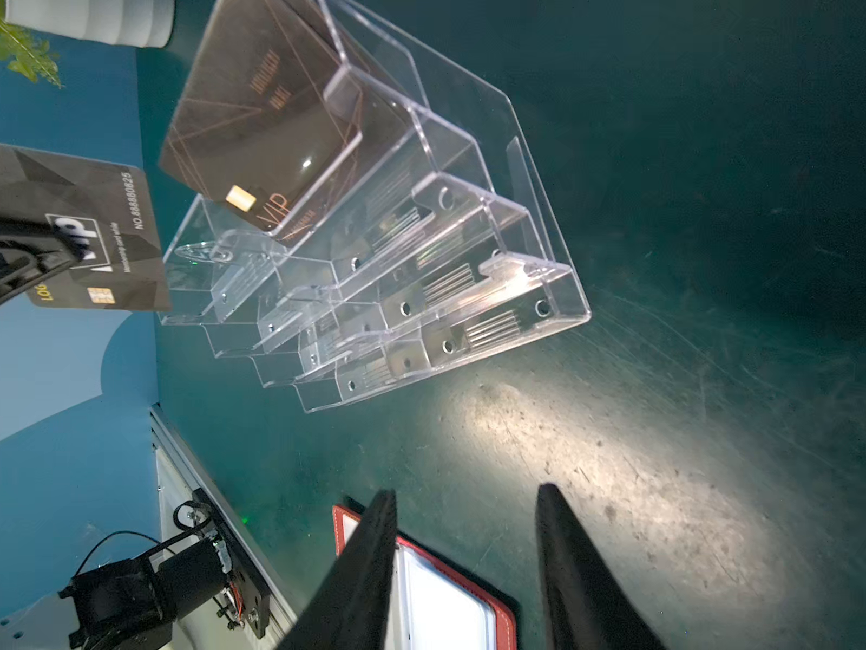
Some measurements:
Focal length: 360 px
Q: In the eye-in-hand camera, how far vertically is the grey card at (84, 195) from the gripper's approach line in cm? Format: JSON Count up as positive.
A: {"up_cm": 6.2}
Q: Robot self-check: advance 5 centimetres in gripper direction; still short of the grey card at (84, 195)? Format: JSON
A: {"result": true}
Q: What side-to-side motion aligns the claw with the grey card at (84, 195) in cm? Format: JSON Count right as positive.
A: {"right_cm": -15.0}
